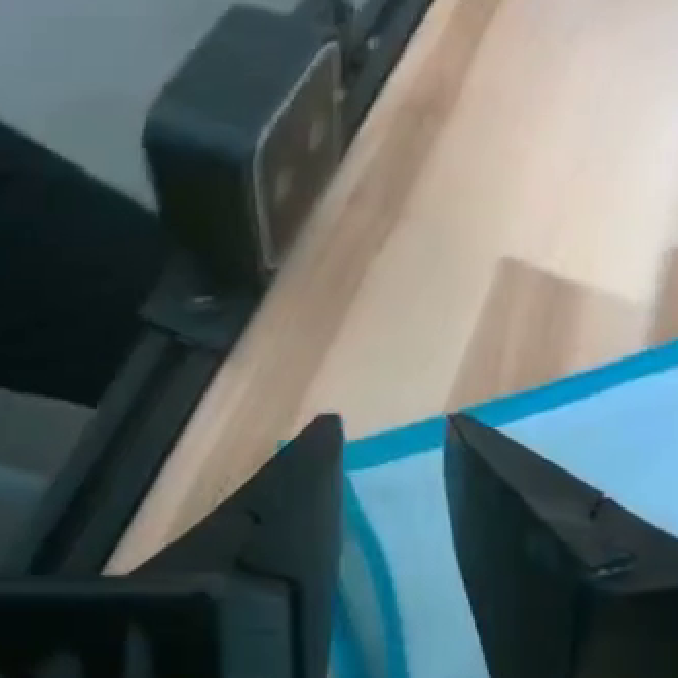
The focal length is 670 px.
The along-axis distance from the fingertips to the hem @ (x=379, y=568) works out to 2.1 cm.
Seen from the wrist camera, the hem @ (x=379, y=568) sits off the gripper axis vertically, at 4.5 cm down.
